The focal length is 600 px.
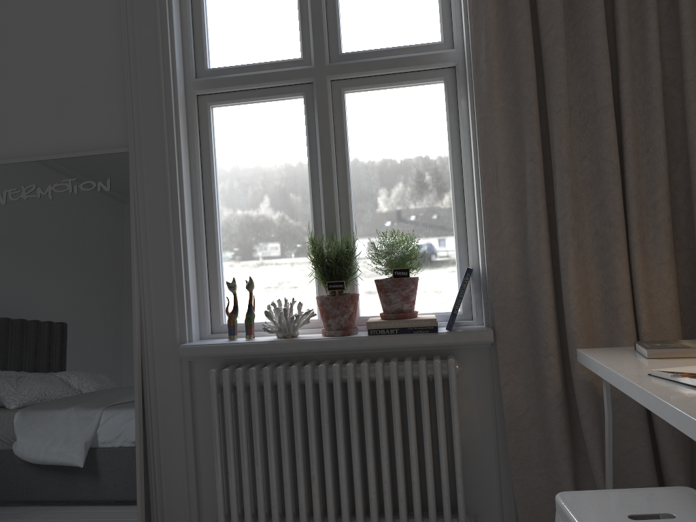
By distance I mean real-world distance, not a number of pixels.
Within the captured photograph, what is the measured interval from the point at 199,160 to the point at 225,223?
0.26m

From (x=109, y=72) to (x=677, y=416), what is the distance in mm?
2135

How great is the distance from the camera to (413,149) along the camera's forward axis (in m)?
2.21

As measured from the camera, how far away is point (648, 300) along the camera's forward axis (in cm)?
184

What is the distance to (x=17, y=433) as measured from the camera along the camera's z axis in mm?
2193

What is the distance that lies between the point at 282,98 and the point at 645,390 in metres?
1.62

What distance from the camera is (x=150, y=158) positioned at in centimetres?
220

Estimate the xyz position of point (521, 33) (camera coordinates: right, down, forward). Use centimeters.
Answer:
(55, -71, 191)

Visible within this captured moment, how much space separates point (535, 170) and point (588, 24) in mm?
487

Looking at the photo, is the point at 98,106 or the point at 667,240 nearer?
the point at 667,240

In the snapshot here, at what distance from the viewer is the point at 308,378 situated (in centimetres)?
200

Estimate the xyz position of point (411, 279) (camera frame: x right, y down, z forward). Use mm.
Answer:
(215, 68, 2037)

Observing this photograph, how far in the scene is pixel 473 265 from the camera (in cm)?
213

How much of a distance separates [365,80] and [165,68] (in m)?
0.73

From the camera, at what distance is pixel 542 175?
190 cm

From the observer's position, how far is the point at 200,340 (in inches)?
88.7

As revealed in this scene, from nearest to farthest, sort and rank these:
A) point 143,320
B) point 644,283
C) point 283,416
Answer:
point 644,283, point 283,416, point 143,320

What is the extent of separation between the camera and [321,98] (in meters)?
2.21

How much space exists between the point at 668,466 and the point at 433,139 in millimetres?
1299

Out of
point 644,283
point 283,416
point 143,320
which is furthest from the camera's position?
point 143,320

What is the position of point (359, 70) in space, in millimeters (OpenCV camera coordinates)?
(41, -685, 2190)

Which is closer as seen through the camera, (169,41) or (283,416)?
(283,416)

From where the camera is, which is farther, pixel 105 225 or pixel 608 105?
pixel 105 225
